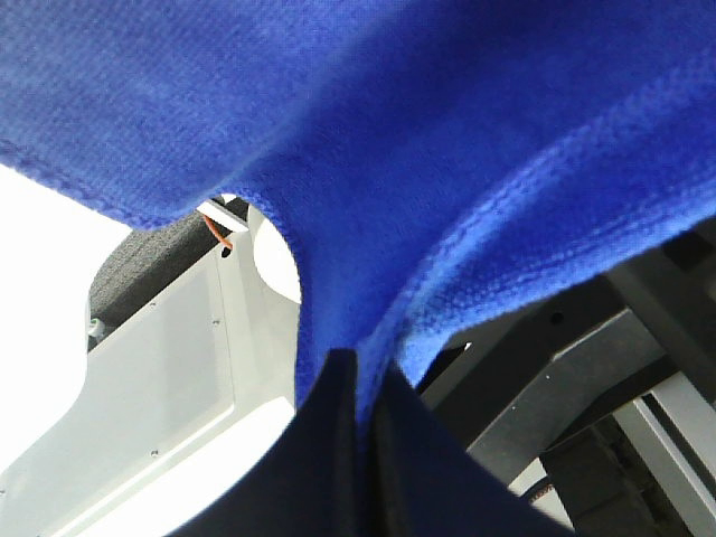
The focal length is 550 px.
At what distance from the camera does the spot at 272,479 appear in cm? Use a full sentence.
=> The estimated depth of the spot at 272,479 from the camera is 7.1 cm.
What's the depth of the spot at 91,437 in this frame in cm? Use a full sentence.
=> The z-distance from the camera to the spot at 91,437 is 94.0 cm.
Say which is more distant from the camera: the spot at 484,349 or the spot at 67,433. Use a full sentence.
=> When the spot at 484,349 and the spot at 67,433 are compared by camera distance, the farther is the spot at 67,433.
